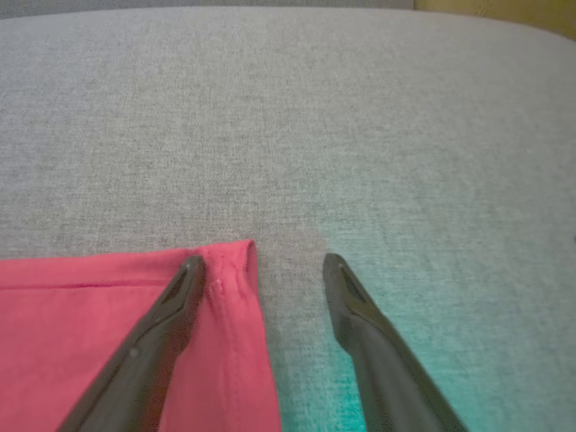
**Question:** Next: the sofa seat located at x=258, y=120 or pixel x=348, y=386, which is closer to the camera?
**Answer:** pixel x=348, y=386

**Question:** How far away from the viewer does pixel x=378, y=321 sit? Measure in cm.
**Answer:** 7.6 centimeters

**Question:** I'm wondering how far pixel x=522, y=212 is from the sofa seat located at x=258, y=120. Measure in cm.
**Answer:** 12.2 centimeters

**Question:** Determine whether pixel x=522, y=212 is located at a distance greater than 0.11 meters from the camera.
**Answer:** yes

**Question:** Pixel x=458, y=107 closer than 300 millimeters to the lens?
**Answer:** yes

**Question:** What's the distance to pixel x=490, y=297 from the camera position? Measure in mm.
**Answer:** 113 millimeters

